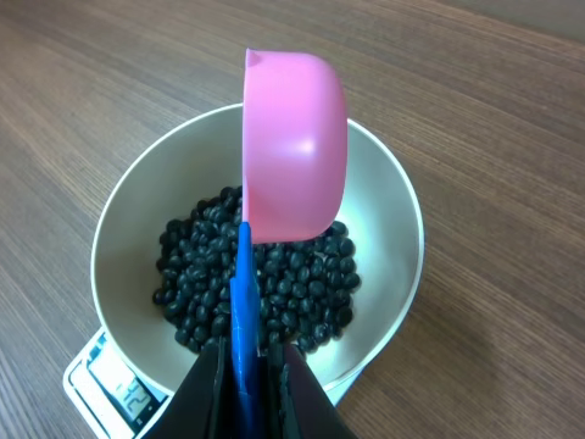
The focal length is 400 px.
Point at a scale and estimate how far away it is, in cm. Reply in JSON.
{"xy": [120, 404], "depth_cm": 25.5}
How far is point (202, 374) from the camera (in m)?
0.075
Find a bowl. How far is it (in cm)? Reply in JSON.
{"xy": [188, 165], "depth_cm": 25.4}
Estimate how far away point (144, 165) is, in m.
0.237
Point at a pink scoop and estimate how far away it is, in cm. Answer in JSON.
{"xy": [294, 93], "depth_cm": 13.0}
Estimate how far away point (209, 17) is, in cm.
45.1
